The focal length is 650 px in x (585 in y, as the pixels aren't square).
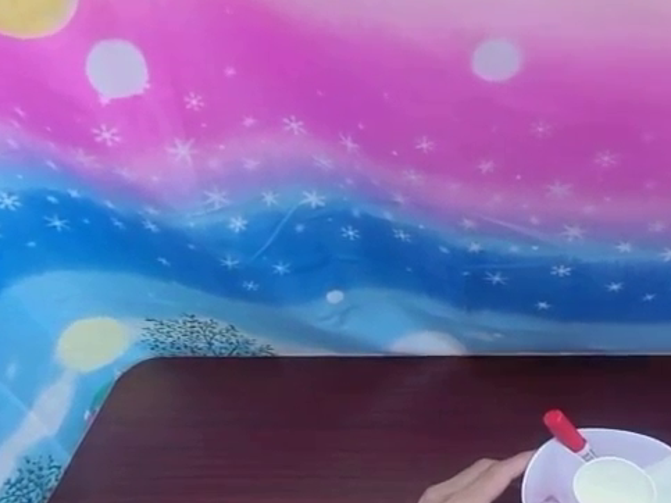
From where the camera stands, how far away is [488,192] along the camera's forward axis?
44.1 centimetres

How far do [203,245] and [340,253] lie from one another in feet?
0.379

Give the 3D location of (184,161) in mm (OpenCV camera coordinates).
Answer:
(-107, -71, 499)

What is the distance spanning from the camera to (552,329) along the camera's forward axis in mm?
572

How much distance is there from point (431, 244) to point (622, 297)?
16.4cm

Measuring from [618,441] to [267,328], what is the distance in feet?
1.167

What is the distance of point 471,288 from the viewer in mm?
546

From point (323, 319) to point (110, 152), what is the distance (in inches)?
9.75

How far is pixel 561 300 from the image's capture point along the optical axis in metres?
0.526

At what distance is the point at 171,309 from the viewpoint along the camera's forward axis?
66.9cm

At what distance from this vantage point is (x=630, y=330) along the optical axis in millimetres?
564

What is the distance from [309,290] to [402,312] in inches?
3.81

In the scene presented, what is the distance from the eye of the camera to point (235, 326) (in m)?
0.672

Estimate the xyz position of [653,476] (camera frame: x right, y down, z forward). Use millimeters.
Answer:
(208, 164, 395)

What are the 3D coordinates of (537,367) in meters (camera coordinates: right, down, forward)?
(0.208, 0.133, 0.648)

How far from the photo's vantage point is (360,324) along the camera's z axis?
2.066ft

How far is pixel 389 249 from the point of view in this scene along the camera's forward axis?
58.7 centimetres

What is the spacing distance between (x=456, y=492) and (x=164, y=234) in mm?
318
